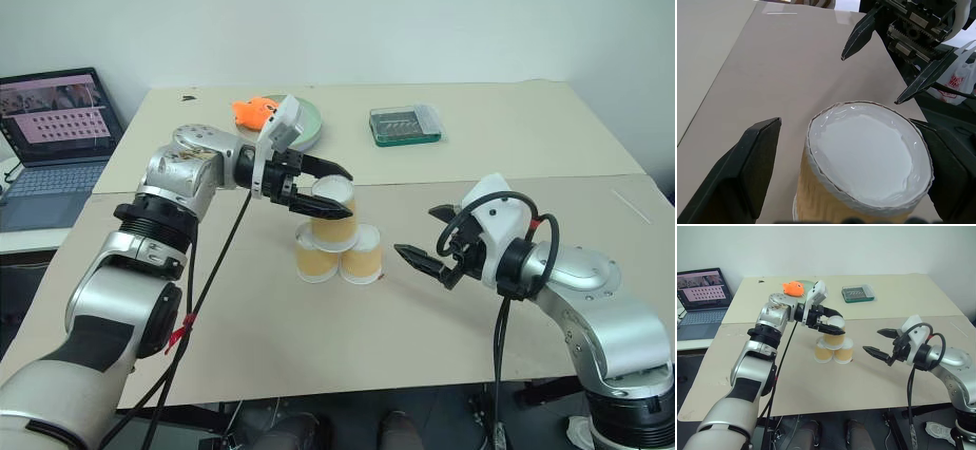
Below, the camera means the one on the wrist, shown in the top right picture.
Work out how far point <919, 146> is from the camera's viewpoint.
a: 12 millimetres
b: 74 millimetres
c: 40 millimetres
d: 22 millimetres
b

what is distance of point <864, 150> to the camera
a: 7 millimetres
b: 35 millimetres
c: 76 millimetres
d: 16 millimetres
c

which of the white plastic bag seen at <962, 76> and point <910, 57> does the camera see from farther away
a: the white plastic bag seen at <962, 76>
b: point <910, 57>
a

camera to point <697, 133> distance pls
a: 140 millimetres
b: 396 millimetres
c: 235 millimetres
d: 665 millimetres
c

